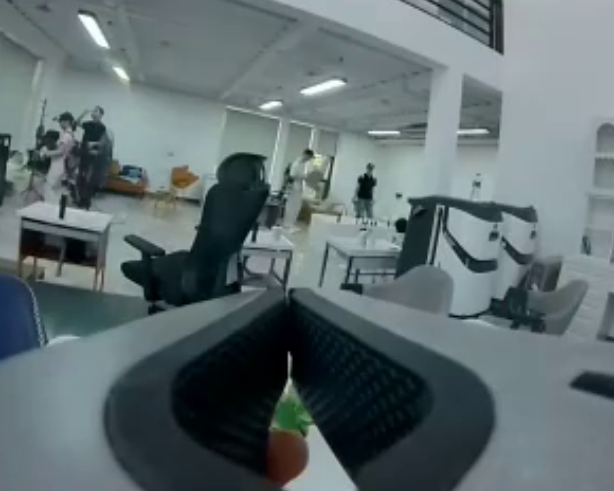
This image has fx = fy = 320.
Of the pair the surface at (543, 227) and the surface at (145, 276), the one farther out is the surface at (543, 227).
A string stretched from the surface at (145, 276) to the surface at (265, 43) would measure 3.00 meters.
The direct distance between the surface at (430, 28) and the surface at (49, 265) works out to 4.01 meters.
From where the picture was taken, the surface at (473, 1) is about 2.73 meters away.
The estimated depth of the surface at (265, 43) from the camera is 3.13 meters.
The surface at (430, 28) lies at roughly 2.39 meters from the camera.
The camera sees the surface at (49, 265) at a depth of 2.30 meters.
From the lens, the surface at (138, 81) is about 4.78 meters away.
